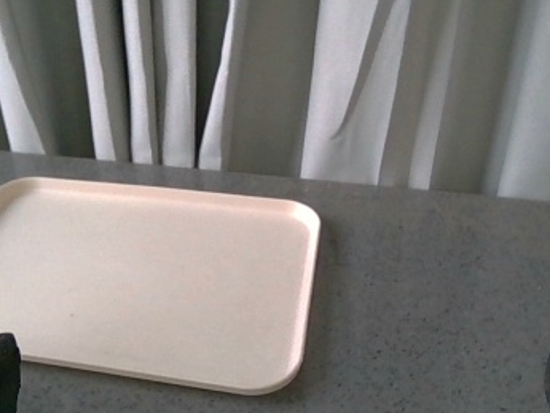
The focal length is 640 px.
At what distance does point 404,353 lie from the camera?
43.8cm

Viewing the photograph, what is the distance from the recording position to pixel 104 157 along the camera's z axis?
66.6 centimetres

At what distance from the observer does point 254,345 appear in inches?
17.30

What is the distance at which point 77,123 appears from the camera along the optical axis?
0.671 metres

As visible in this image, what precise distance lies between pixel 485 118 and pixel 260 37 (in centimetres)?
22.0

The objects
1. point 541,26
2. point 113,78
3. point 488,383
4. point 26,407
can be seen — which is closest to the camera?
point 26,407

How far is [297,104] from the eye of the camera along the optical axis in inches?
24.21

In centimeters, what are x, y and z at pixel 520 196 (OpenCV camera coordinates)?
(23.1, -0.9, 61.6)

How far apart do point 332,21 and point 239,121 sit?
5.54 inches

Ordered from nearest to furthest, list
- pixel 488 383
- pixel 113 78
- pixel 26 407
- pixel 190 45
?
1. pixel 26 407
2. pixel 488 383
3. pixel 190 45
4. pixel 113 78

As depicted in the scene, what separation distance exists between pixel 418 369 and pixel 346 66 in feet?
0.854

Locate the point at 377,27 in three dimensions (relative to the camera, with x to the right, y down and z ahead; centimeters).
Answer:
(8.2, -14.4, 52.0)

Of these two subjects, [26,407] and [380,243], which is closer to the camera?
[26,407]

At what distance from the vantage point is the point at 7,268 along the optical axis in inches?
19.82

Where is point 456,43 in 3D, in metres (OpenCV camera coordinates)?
(0.150, -0.135, 0.539)

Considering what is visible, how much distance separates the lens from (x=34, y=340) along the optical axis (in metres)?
0.434

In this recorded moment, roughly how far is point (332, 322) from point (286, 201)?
15.0 centimetres

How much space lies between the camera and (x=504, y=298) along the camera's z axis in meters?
0.492

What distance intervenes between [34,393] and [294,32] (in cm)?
37.0

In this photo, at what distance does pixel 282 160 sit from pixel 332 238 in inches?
4.96

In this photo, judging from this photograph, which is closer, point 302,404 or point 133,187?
point 302,404

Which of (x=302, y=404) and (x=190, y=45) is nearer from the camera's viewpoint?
(x=302, y=404)

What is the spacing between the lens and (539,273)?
51.9cm
